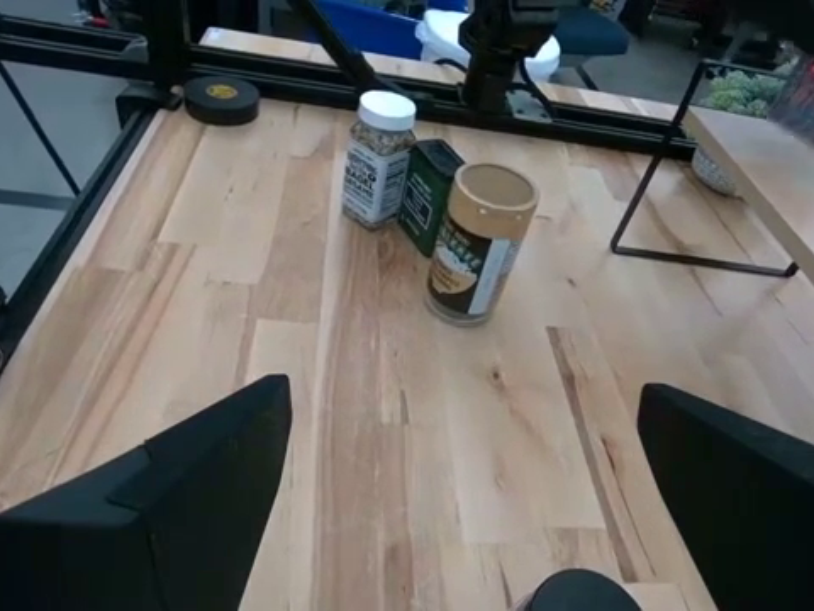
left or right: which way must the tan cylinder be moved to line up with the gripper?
left
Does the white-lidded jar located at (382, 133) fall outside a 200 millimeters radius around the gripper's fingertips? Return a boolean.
true
